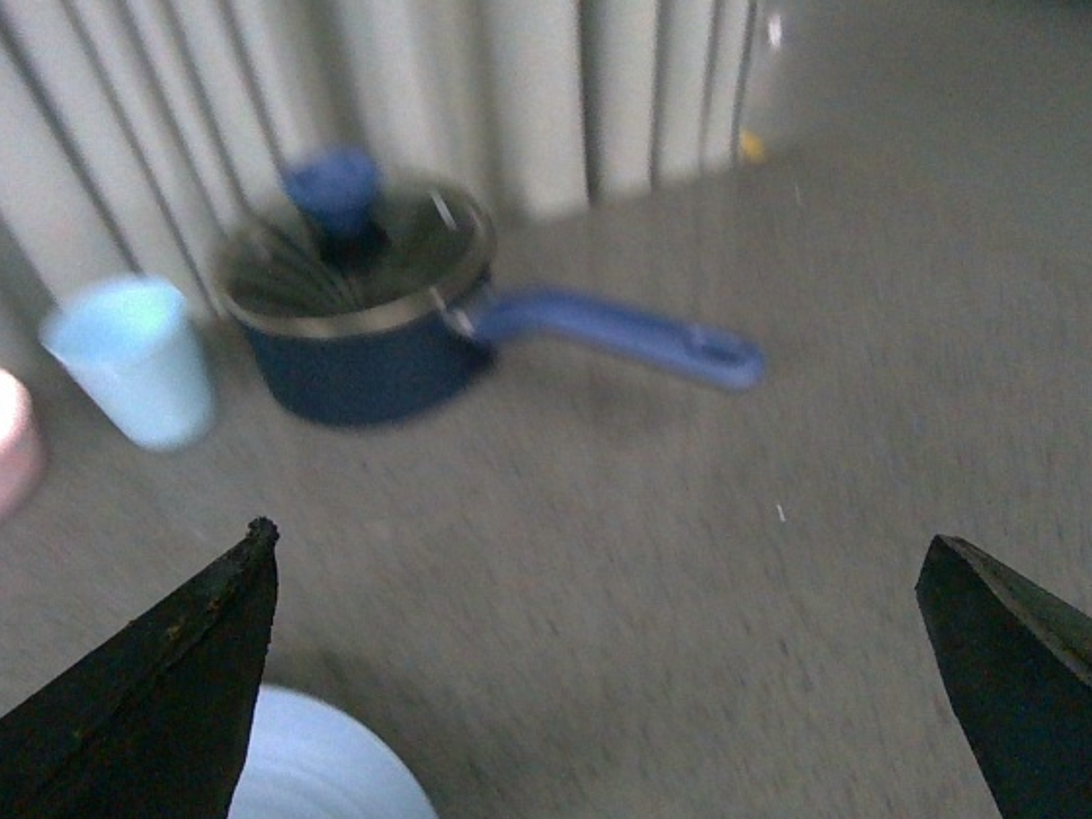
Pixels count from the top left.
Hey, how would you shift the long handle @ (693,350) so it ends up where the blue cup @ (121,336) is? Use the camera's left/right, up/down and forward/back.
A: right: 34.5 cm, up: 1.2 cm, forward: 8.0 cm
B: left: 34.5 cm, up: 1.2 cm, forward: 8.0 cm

B

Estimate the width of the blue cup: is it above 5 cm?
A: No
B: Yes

B

